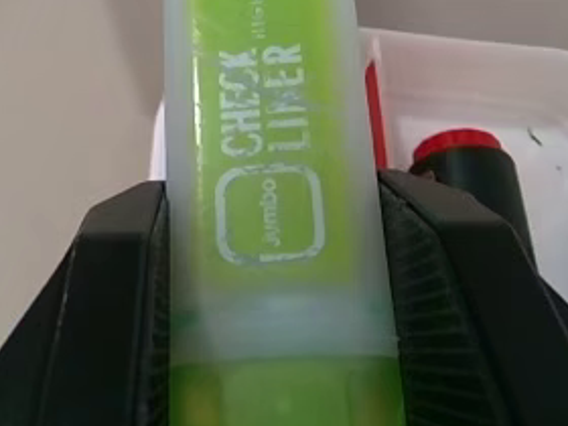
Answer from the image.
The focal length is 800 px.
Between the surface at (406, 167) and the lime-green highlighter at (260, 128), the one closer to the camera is the lime-green highlighter at (260, 128).
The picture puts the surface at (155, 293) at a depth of 7.6 cm.
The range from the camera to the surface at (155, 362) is 7.1 cm.
